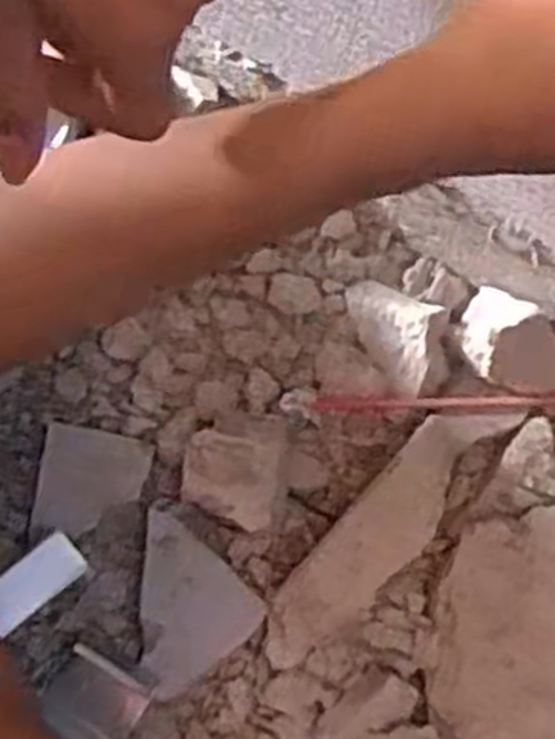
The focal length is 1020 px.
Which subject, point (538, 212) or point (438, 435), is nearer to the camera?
point (538, 212)

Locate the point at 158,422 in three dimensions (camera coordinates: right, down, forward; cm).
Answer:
(-9.0, 4.0, 76.6)

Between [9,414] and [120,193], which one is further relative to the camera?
[9,414]

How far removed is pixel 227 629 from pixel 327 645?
73mm

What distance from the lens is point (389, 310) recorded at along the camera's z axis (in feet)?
2.54

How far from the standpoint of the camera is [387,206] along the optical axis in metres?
0.78

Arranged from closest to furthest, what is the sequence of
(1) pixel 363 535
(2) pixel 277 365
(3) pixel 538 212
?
(3) pixel 538 212, (1) pixel 363 535, (2) pixel 277 365

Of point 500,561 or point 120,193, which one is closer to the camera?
point 120,193

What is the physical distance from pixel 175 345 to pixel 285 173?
0.44 metres

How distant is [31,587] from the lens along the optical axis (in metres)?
0.66

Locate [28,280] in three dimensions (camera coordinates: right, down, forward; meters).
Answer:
(-0.088, -0.032, 0.361)

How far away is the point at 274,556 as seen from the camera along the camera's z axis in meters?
0.76

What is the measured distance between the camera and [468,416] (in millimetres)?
766

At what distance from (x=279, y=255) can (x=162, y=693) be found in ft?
1.11

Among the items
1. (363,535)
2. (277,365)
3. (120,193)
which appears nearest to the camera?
(120,193)

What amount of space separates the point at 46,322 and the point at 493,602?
1.557 ft

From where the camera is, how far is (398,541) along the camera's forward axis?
2.319ft

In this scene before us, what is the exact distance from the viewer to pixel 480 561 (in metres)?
0.73

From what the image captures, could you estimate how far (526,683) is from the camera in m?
0.72

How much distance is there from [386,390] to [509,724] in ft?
0.84

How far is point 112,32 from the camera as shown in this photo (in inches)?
11.39

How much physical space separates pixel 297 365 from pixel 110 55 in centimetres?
50.7

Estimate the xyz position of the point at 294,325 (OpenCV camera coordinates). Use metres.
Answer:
(0.013, -0.034, 0.795)
